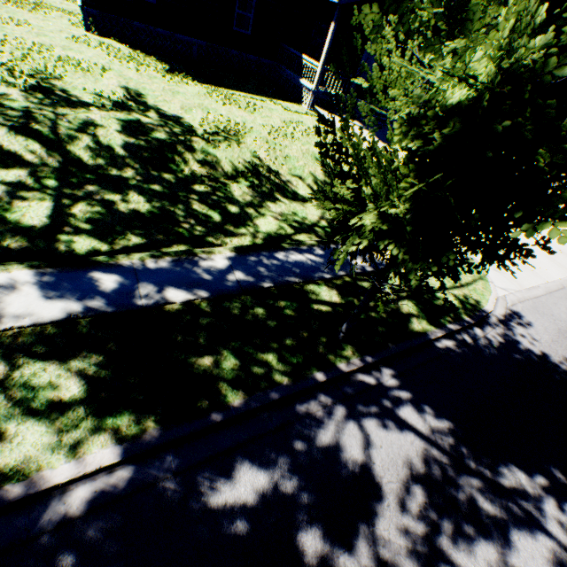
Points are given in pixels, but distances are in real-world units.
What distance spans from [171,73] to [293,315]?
44.9ft

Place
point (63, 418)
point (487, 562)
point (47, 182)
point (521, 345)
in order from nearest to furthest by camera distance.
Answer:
point (63, 418)
point (487, 562)
point (47, 182)
point (521, 345)

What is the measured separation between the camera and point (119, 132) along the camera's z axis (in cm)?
773

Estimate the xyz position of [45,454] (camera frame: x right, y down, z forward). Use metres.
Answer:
(-2.55, 1.84, 3.04)

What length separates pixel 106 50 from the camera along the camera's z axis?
1184 cm

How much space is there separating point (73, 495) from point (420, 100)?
16.7 ft

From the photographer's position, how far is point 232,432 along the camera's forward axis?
12.5ft

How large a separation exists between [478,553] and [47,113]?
12.1 meters

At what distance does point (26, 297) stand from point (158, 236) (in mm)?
2508

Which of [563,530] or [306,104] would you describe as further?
[306,104]

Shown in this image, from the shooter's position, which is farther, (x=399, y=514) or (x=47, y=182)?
(x=47, y=182)

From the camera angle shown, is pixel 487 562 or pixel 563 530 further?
pixel 563 530

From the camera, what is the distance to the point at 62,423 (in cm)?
327

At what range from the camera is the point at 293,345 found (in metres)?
4.96

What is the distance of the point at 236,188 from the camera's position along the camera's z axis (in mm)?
8297

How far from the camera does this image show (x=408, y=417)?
15.5ft

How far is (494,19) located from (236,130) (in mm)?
8784

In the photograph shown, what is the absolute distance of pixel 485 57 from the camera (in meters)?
1.96

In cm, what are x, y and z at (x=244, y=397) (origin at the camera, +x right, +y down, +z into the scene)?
(-57, 164, 408)

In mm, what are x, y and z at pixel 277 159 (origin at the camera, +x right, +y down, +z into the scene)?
(-196, -4203, 9641)

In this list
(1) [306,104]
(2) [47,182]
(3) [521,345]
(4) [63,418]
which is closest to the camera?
(4) [63,418]

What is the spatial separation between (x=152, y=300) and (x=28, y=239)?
2581 mm

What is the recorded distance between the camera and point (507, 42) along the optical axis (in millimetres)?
1876
